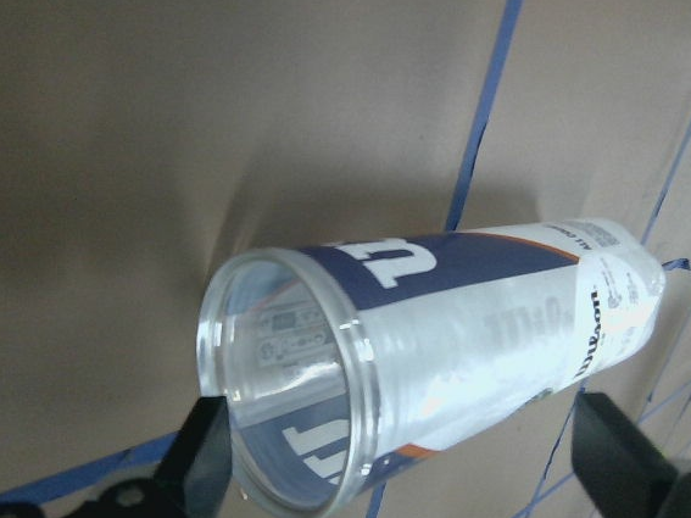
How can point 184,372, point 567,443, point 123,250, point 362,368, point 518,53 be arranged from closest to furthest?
point 362,368 → point 123,250 → point 184,372 → point 518,53 → point 567,443

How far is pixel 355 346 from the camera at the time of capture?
13.6 cm

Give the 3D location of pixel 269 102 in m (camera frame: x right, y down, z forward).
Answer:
(-0.022, -0.045, 0.167)

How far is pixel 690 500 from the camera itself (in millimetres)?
92

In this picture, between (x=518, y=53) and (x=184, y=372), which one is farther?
(x=518, y=53)

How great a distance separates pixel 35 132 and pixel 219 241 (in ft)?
0.196

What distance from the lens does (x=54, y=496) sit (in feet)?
0.573

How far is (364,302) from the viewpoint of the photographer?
146 millimetres

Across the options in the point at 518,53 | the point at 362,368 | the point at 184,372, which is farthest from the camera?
the point at 518,53

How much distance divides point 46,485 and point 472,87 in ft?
0.656

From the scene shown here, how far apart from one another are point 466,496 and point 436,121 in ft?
0.972

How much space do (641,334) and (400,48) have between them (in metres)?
0.165

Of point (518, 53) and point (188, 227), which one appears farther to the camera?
point (518, 53)

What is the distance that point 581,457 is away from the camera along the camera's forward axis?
13.6 centimetres

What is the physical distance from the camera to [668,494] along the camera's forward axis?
0.096 m

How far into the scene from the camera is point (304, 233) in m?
0.197

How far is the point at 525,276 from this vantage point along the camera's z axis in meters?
0.191

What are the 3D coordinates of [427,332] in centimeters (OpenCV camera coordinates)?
(2.2, 2.0, 15.3)

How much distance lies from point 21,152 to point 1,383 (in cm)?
6.2

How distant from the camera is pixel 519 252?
20.1 cm

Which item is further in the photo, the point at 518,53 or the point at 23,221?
the point at 518,53

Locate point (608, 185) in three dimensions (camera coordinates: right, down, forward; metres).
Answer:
(0.159, -0.044, 0.340)

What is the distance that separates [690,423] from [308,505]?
1001 millimetres
